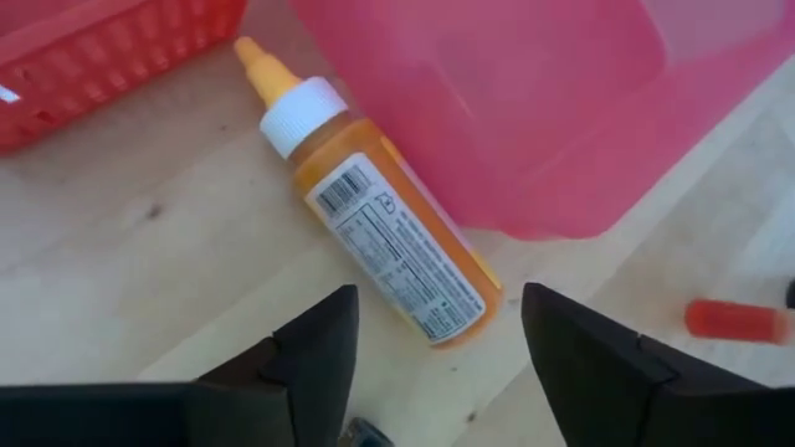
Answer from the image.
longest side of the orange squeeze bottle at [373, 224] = 129 millimeters
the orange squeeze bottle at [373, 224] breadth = 33 millimeters
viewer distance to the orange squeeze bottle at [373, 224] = 124 millimeters
